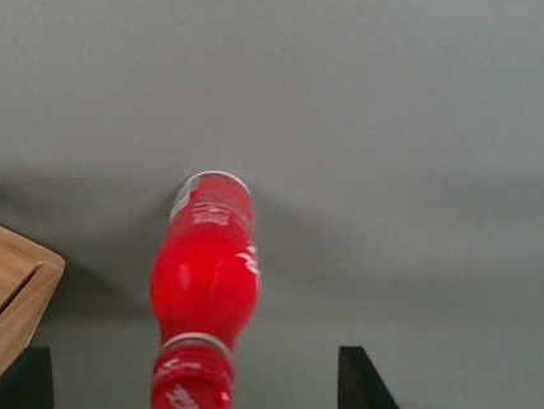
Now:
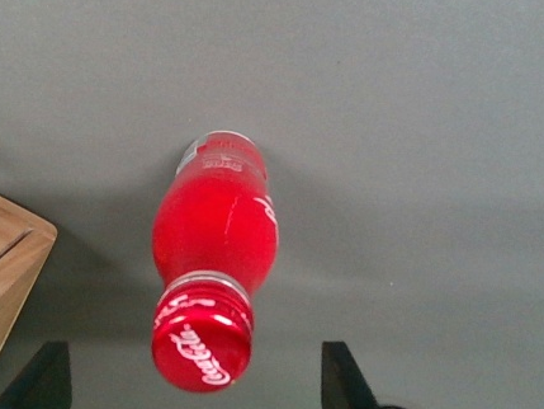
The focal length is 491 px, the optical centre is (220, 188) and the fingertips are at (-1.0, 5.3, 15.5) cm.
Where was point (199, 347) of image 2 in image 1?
[189, 401]
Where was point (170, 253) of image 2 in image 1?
[165, 309]
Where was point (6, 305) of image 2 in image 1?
[23, 335]
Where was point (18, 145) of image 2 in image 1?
[27, 186]
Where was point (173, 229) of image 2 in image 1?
[166, 286]
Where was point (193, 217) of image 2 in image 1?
[184, 277]
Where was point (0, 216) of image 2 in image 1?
[13, 253]
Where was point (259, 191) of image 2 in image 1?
[242, 243]
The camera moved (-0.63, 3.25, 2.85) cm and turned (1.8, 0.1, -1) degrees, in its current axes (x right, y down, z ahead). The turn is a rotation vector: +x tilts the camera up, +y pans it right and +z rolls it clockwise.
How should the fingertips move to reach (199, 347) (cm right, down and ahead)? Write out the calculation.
Same point in image 1: (189, 401)
Lens distortion: small
Corrected for the turn = (189, 401) rotated by (-1.8, -0.1, 1) degrees = (184, 419)
Disparity in y = 419 - 347 = 72 px
Pixels from centre = 419 - 188 = 231 px
Depth = (focal length * move down - pixels from centre * move ahead) / disparity = (491 * 3.25 - 231 * 2.85) / 72 = (1595.75 - 658.35) / 72 = 937.4 / 72 = 13.0 cm
Right of the camera = (x - centre x) * depth / focal length = (199 - 220) * 13.0 / 491 = -0.6 cm
Down from the camera = (y - centre y) * depth / focal length = (347 - 188) * 13.0 / 491 = 4.2 cm
Offset = (right, down, depth) - fingertips = (-0.6, 4.2, 13.0) - (-1.0, 5.3, 15.5) = (0.4, -1.1, -2.5) cm
Between the fingers? maybe
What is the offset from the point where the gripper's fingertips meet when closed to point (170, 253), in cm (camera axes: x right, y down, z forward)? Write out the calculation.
Same point in image 1: (165, 309)
Lens distortion: small
Corrected for the turn = (165, 309) rotated by (-1.8, -0.1, 1) degrees = (161, 325)
Disparity in y = 325 - 253 = 72 px
Pixels from centre = 325 - 188 = 137 px
Depth = (focal length * move down - pixels from centre * move ahead) / disparity = (491 * 3.25 - 137 * 2.85) / 72 = (1595.75 - 390.45) / 72 = 1205.3 / 72 = 16.7 cm
Right of the camera = (x - centre x) * depth / focal length = (170 - 220) * 16.7 / 491 = -1.7 cm
Down from the camera = (y - centre y) * depth / focal length = (253 - 188) * 16.7 / 491 = 2.2 cm
Offset = (right, down, depth) - fingertips = (-1.7, 2.2, 16.7) - (-1.0, 5.3, 15.5) = (-0.7, -3.1, 1.2) cm
Between the fingers? no
